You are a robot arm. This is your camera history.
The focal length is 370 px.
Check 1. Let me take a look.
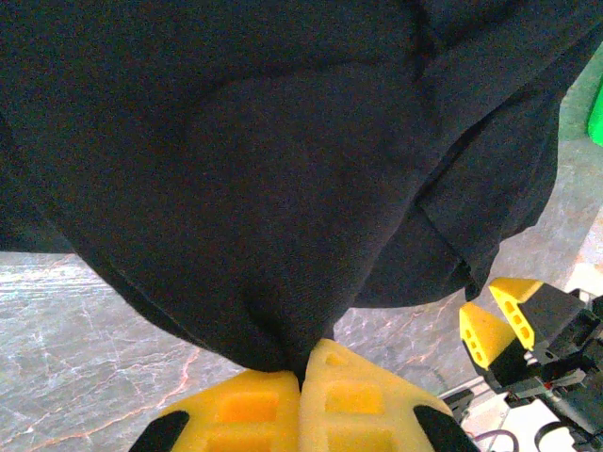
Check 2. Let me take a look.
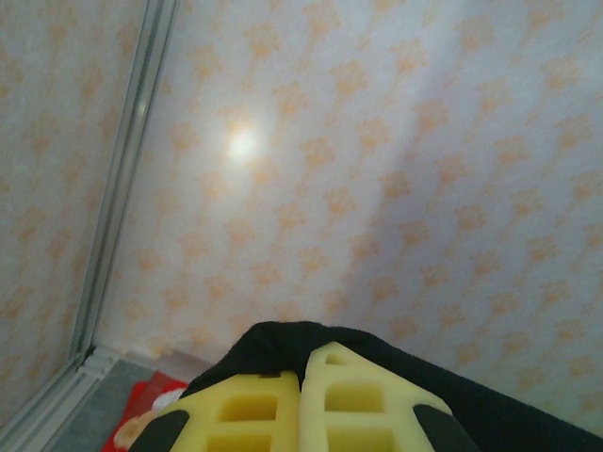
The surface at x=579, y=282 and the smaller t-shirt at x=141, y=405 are 80.0 centimetres apart.
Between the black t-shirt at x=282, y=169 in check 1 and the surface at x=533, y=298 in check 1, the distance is 25.7 centimetres.
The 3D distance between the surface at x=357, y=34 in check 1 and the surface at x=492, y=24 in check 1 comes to 8.7 centimetres.
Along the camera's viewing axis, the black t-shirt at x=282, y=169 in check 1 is 18.2 centimetres out.
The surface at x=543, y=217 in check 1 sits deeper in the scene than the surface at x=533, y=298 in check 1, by 13.6 centimetres.
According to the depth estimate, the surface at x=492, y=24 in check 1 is 21.5 centimetres from the camera.
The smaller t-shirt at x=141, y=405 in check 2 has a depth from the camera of 62.8 centimetres.
